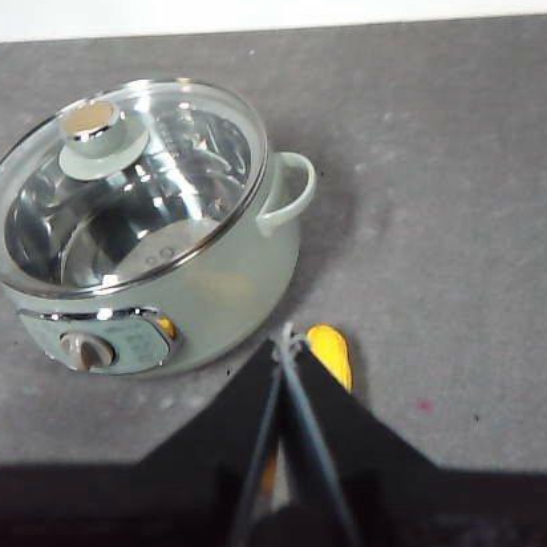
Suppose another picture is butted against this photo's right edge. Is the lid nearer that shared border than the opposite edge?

No.

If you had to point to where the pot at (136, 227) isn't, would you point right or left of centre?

Right.

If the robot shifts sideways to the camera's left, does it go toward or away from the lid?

Toward.

